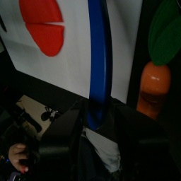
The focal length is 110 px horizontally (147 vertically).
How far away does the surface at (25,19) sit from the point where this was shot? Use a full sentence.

Measured from the camera, the surface at (25,19) is 24.2 cm away.

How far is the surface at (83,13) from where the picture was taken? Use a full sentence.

From the lens, the surface at (83,13) is about 17.7 cm away.

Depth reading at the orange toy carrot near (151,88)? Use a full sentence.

In this image, the depth of the orange toy carrot near (151,88) is roughly 15.6 cm.

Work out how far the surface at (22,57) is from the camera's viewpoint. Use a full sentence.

From the viewpoint of this photo, the surface at (22,57) is 33.8 cm away.

